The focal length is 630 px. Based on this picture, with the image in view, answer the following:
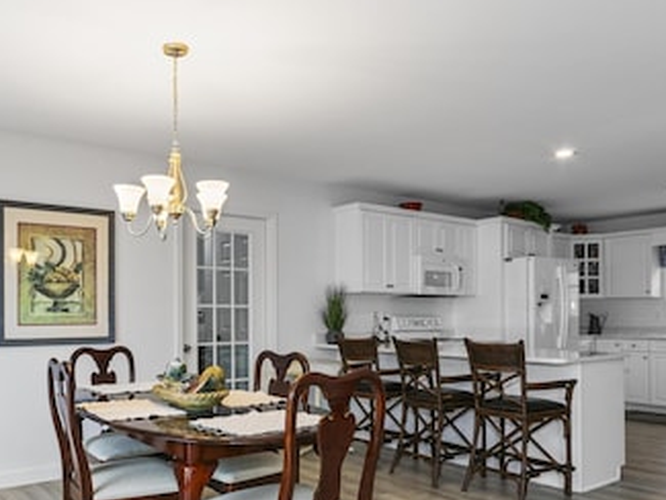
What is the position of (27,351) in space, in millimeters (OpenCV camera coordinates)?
(-2098, 694, 4059)

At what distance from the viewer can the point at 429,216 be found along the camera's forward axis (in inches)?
260

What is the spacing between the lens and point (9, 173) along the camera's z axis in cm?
407

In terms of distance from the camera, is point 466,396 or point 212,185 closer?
point 212,185

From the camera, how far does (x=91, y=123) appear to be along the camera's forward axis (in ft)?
13.1

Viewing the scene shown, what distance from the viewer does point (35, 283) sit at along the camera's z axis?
4120 mm

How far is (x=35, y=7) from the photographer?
2482mm

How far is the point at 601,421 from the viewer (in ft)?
14.6

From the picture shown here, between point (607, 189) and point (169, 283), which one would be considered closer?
point (169, 283)

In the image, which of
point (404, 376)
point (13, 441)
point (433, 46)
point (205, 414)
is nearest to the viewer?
point (205, 414)

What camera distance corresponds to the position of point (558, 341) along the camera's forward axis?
6.88m

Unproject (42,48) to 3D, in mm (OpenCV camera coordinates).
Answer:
(-1346, -926, 2849)

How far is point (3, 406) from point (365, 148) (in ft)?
10.4

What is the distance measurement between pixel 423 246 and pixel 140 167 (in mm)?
3004

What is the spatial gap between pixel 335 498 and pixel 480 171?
164 inches

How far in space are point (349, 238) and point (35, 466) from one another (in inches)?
132

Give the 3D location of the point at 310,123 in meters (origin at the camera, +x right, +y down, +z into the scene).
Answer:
(-0.17, -0.80, 4.21)

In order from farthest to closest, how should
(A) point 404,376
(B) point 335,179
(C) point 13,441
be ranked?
1. (B) point 335,179
2. (A) point 404,376
3. (C) point 13,441

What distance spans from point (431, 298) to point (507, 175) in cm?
170

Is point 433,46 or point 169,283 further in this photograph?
point 169,283

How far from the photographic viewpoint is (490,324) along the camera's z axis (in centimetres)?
693

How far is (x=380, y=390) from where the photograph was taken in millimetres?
2056

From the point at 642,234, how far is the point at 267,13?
6.81m
